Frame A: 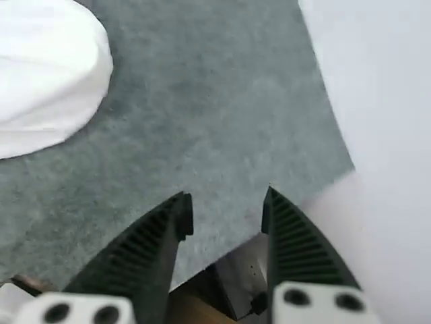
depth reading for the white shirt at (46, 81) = 24 cm
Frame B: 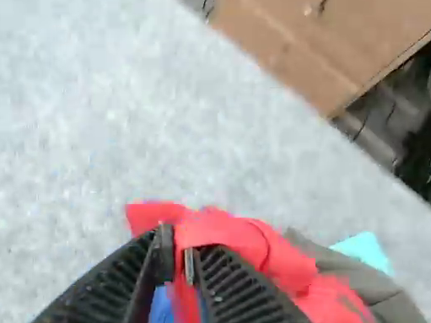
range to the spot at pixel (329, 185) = 37 cm
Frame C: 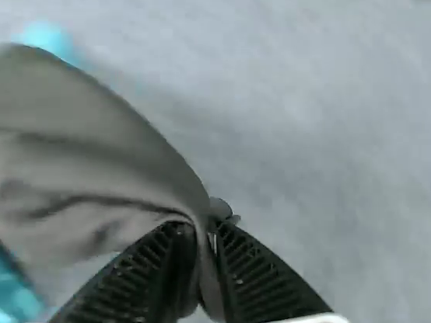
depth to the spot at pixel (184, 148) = 35 cm
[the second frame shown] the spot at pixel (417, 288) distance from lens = 35 cm
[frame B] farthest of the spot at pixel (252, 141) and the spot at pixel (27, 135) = The spot at pixel (252, 141)
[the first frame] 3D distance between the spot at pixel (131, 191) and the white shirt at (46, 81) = 12 cm
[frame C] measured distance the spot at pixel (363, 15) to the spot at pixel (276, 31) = 10 cm
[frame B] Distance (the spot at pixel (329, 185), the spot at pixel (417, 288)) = 12 cm
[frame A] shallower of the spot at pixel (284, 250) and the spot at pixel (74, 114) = The spot at pixel (284, 250)
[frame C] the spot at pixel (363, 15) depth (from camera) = 40 cm
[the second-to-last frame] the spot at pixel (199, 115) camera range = 36 cm
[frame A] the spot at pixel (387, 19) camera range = 36 cm
